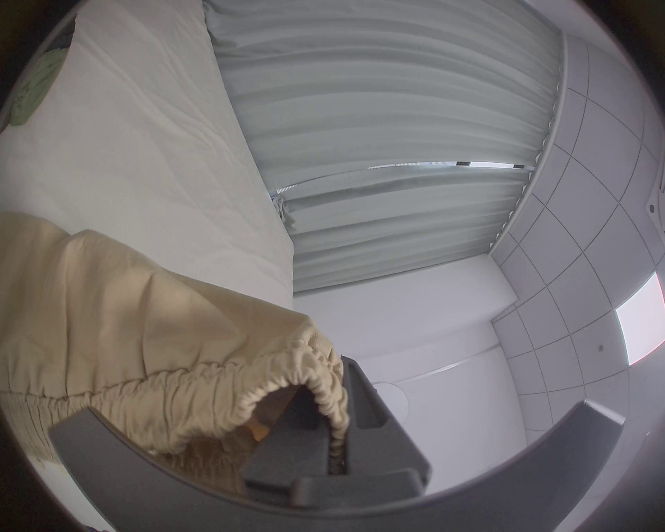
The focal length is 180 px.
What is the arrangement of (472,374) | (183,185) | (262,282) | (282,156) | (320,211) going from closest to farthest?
(183,185)
(262,282)
(282,156)
(320,211)
(472,374)

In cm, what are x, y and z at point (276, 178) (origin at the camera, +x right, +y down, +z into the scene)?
(-36.9, -58.5, 109.0)

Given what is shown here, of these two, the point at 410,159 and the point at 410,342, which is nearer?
the point at 410,159

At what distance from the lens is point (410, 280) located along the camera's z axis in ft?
6.850

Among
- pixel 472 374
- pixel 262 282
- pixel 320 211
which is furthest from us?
pixel 472 374

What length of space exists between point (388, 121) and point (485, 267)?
7.592 feet

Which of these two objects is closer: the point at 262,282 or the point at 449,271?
the point at 262,282

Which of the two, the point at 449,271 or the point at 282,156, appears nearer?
the point at 282,156

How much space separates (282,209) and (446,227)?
1549 mm

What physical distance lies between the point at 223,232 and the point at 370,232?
1.247 m

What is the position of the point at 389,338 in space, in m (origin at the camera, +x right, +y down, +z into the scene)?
(0.645, 0.806, 1.878)

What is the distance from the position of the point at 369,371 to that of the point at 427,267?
1498 millimetres

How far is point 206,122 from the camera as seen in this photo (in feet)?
1.519

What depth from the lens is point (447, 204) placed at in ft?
4.425

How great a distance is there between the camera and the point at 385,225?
1.515m

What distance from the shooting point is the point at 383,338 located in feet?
6.185

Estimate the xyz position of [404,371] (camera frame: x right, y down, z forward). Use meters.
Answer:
(0.920, 1.339, 1.984)

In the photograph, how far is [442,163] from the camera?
109.9 centimetres

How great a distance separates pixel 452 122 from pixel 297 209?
1.256 m

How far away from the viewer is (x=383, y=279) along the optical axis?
2130mm

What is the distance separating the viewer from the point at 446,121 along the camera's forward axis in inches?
33.33

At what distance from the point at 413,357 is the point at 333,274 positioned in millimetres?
1500

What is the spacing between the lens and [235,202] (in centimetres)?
66.6
